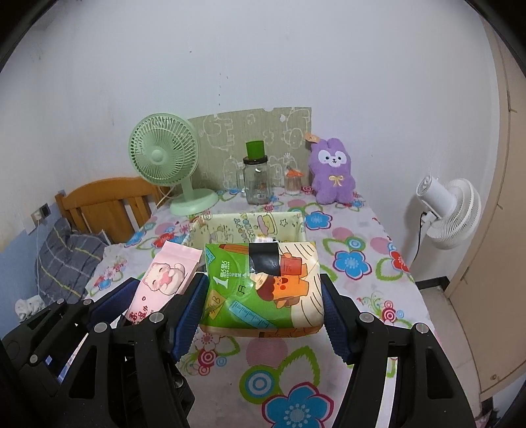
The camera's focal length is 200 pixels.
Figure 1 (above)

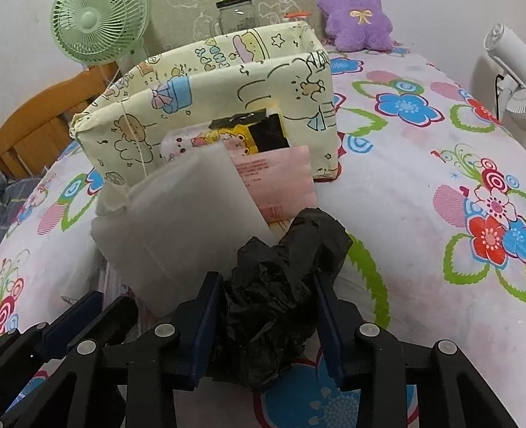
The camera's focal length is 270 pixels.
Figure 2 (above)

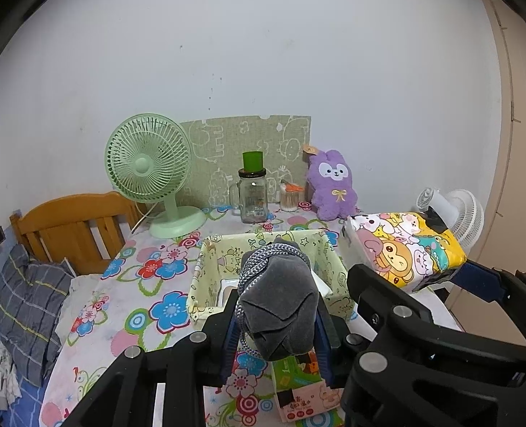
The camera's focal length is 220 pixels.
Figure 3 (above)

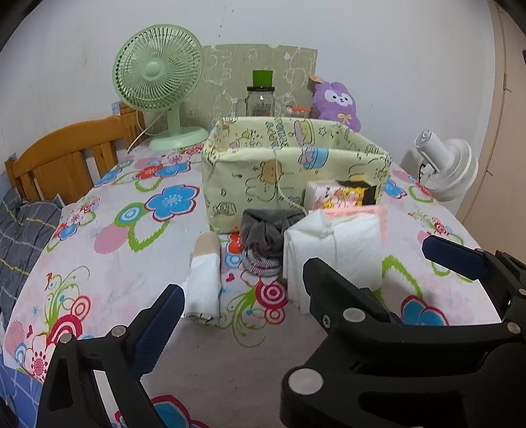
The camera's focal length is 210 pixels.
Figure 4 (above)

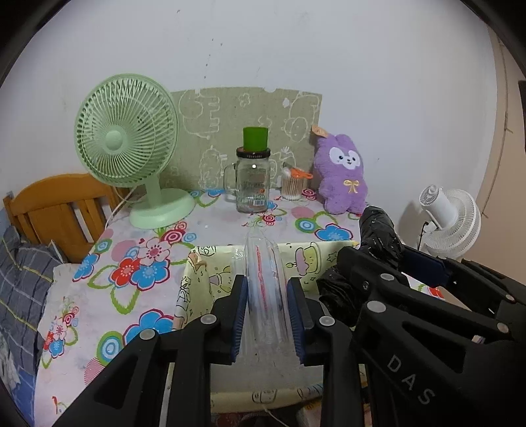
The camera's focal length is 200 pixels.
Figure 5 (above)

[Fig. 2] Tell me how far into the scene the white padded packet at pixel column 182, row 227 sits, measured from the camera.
Approximately 11.9 cm.
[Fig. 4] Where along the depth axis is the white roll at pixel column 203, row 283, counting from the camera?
16.4 cm, roughly.
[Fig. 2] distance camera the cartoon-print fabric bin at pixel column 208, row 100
It's roughly 14.9 cm from the lens.
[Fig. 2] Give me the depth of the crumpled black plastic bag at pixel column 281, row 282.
That's 10.0 cm.
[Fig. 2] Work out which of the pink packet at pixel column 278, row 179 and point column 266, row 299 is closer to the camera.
Looks like point column 266, row 299.
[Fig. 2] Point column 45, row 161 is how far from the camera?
It's roughly 79.5 cm from the lens.
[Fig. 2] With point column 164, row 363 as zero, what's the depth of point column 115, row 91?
Roughly 14.9 cm farther from the camera.
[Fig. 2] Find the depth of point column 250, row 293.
Roughly 9.7 cm from the viewpoint.
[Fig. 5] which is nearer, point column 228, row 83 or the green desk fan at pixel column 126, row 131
Looks like the green desk fan at pixel column 126, row 131.
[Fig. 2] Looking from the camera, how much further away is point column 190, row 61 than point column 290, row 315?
Estimated 15.6 cm.
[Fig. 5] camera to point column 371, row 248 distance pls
11.3 cm, roughly.
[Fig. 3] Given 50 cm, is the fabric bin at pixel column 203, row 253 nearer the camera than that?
Yep.
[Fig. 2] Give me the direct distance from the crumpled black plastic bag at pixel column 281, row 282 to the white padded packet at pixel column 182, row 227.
Looks like 5.2 cm.
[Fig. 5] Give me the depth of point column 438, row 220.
Somewhere near 52.0 cm.
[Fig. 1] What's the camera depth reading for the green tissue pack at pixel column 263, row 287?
10.6 cm, roughly.
